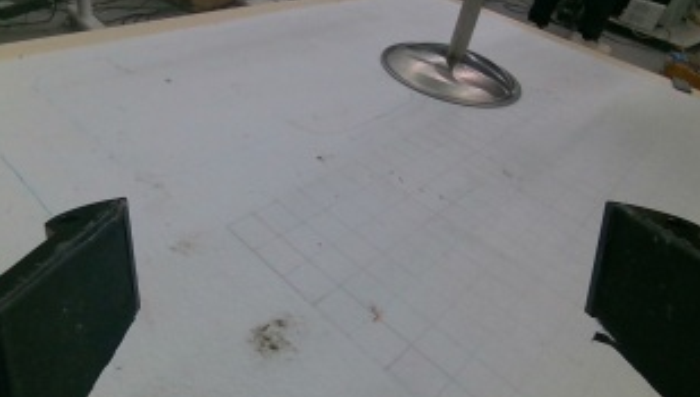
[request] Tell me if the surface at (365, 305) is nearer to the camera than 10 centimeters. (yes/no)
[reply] no
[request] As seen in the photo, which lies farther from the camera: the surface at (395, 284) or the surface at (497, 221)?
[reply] Farther: the surface at (497, 221)
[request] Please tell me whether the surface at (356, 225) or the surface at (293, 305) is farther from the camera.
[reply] The surface at (356, 225) sits farther back.
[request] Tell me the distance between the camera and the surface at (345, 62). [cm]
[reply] I'd say 50.1 centimeters.
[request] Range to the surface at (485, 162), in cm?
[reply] It's 39.7 centimeters away.
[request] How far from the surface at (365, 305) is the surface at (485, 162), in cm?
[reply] The distance is about 19.4 centimeters.
